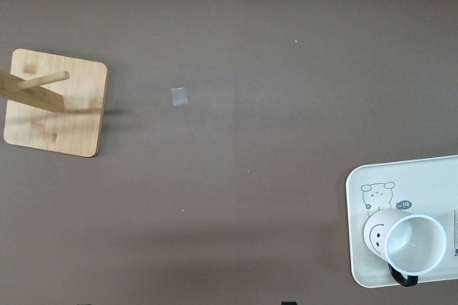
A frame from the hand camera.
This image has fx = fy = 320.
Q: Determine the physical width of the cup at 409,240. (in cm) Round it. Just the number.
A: 10
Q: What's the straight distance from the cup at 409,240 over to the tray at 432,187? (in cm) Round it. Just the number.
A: 10
